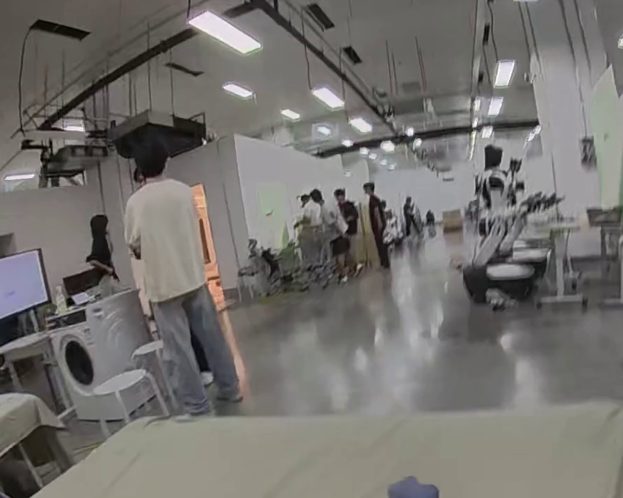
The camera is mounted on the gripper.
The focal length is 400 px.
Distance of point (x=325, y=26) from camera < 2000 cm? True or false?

true

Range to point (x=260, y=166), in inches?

Looks like 309.4 in.

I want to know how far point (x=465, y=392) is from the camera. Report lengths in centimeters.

Around 195.3 cm.

